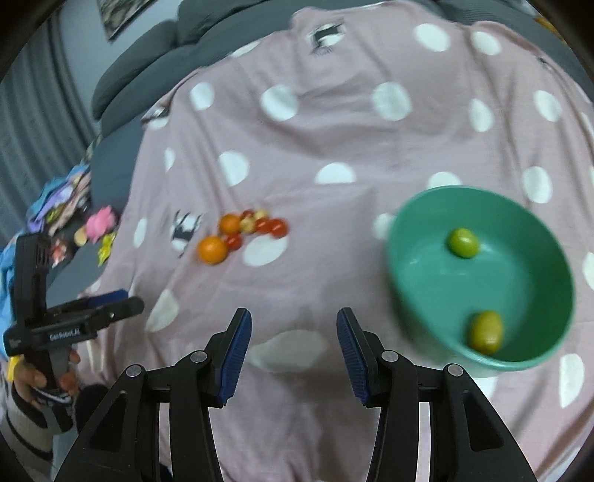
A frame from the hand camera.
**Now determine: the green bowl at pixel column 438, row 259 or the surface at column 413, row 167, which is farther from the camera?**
The surface at column 413, row 167

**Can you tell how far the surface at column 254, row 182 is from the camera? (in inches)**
~16 in

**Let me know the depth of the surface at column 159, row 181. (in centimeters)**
~45 cm

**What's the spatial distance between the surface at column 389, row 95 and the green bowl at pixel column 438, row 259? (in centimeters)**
~29 cm

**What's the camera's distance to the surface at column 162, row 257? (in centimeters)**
~38 cm

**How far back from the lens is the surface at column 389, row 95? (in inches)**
~12 in

